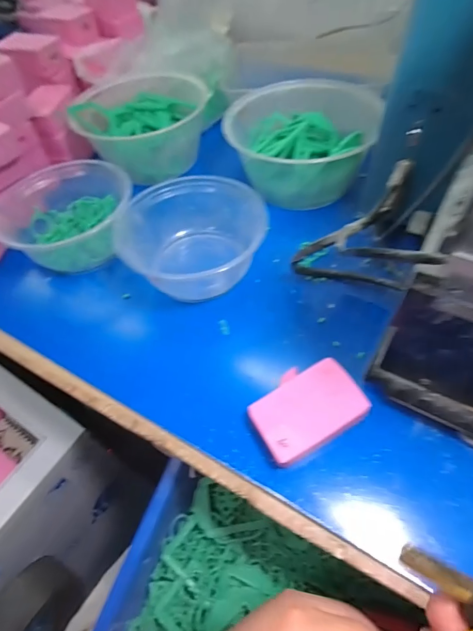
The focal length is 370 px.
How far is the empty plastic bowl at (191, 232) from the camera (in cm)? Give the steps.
Endpoints: (113, 231), (267, 231)
Physical span ≈ 15.4 cm
Span in pixels = 267 - 113 = 154 px
Depth = focal length × physical span / span in pixels = 370 × 15.4 / 154 = 37.0 cm
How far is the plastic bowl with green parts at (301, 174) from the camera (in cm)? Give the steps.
Endpoints: (221, 128), (380, 128)
Physical span ≈ 18.4 cm
Span in pixels = 380 - 221 = 159 px
Depth = focal length × physical span / span in pixels = 370 × 18.4 / 159 = 42.8 cm
